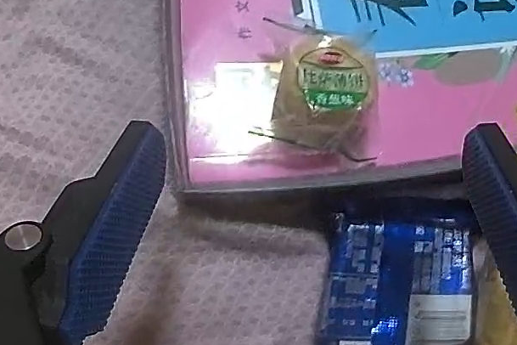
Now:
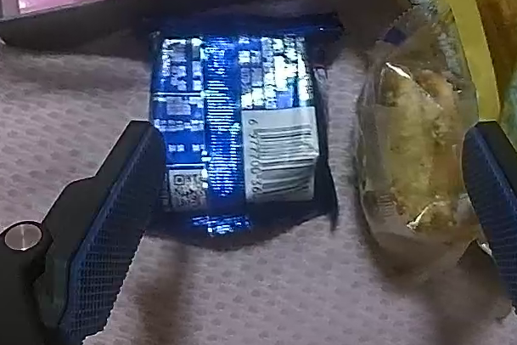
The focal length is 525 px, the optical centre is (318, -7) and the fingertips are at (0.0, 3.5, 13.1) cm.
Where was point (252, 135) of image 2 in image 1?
[415, 315]
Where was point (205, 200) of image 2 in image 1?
out of view
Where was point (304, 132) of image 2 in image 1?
[460, 316]
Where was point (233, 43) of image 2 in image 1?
[410, 233]
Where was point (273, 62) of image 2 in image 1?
[442, 252]
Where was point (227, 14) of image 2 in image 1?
[398, 196]
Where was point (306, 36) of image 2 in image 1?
[469, 228]
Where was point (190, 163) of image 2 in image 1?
[359, 335]
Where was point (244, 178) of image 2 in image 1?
out of view
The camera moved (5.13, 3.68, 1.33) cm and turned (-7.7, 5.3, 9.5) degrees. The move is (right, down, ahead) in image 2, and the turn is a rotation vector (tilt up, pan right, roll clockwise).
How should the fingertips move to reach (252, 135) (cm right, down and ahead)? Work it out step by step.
Match in image 1: (415, 315)
Lens distortion: too large to triangulate
Depth by eye ~ 14.5 cm
Right of the camera ~ -1.9 cm
Down from the camera ~ 4.1 cm
Offset = (right, down, depth) - fingertips = (-1.9, 4.1, 14.5) - (0.0, 3.5, 13.1) = (-1.9, 0.6, 1.4) cm
Between the fingers? maybe
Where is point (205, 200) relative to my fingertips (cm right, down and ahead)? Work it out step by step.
Match in image 1: out of view, so can't triangulate
Depth by eye ~ 13.5 cm
Right of the camera ~ -3.1 cm
Down from the camera ~ 5.7 cm
Offset = (right, down, depth) - fingertips = (-3.1, 5.7, 13.5) - (0.0, 3.5, 13.1) = (-3.1, 2.2, 0.4) cm
Between the fingers? no
